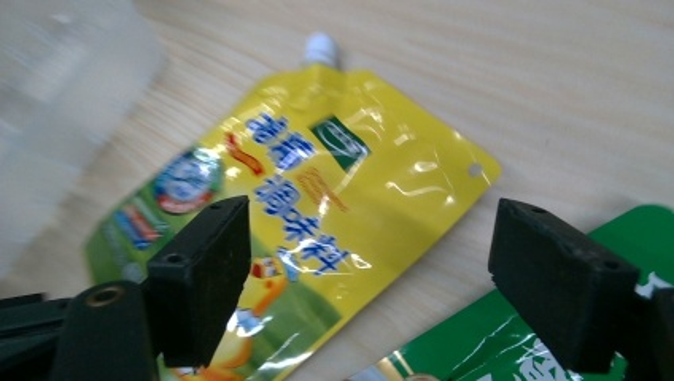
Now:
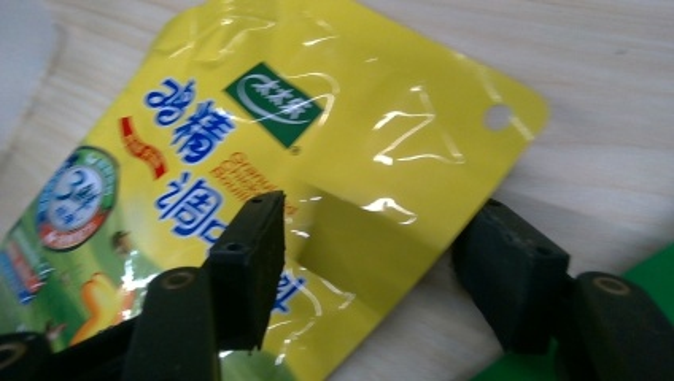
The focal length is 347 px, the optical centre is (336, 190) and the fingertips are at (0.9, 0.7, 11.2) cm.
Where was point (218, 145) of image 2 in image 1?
[301, 161]
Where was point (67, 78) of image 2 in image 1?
[167, 94]
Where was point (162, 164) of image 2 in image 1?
[260, 167]
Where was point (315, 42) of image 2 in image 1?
[369, 109]
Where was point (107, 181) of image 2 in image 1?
[213, 173]
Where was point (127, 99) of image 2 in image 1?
[231, 120]
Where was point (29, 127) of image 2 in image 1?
[130, 125]
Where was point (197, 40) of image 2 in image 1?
[289, 93]
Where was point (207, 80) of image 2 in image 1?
[296, 119]
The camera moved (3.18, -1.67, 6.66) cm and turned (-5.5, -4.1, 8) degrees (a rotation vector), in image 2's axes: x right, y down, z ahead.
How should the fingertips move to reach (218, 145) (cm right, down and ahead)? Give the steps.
Match in image 1: (301, 161)
Lens distortion: small
Without the rotation = (301, 161) rotated by (5.5, 4.1, -8) degrees = (320, 131)
Parallax in x = 320 − 218 = 102 px
Pixels from centre = 320 − 336 = -16 px
Depth = (focal length × move right − pixels from centre × move ahead) / parallax = (347 × 3.18 − (-16) × 6.66) / 102 = (1103.46 − (-106.56)) / 102 = 1210.02 / 102 = 11.9 cm
Right of the camera = (x − centre x) × depth / focal length = (218 − 336) × 11.9 / 347 = -4.0 cm
Down from the camera = (y − centre y) × depth / focal length = (145 − 190) × 11.9 / 347 = -1.5 cm
Offset = (right, down, depth) − fingertips = (-4.0, -1.5, 11.9) − (0.9, 0.7, 11.2) = (-4.9, -2.2, 0.7) cm
Would closing now pinch that exact spot? no
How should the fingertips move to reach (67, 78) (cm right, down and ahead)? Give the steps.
Match in image 1: (167, 94)
Lens distortion: small
Without the rotation = (167, 94) rotated by (5.5, 4.1, -8) degrees = (179, 84)
Parallax in x = 179 − 67 = 112 px
Pixels from centre = 179 − 336 = -157 px
Depth = (focal length × move right − pixels from centre × move ahead) / parallax = (347 × 3.18 − (-157) × 6.66) / 112 = (1103.46 − (-1045.62)) / 112 = 2149.08 / 112 = 19.2 cm
Right of the camera ≈ -15.1 cm
Down from the camera ≈ -6.3 cm
Offset = (right, down, depth) − fingertips = (-15.1, -6.3, 19.2) − (0.9, 0.7, 11.2) = (-16.0, -7.0, 8.0) cm
Would closing now pinch that exact spot? no
